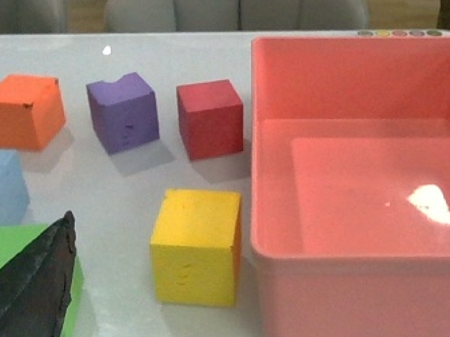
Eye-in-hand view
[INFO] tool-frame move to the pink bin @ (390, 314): Right 3.6 inches / down 8.3 inches / forward 5.8 inches.
